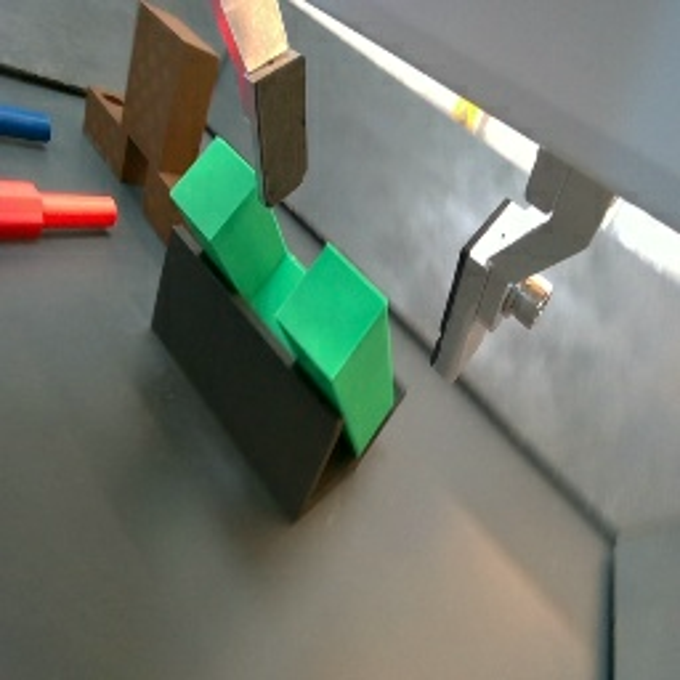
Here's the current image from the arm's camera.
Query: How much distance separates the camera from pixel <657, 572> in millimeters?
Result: 269mm
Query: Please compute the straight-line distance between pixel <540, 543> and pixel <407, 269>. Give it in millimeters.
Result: 222mm
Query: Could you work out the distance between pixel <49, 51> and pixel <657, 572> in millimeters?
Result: 579mm
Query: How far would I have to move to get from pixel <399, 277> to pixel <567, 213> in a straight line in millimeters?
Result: 337mm
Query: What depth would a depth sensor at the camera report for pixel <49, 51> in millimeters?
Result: 381mm
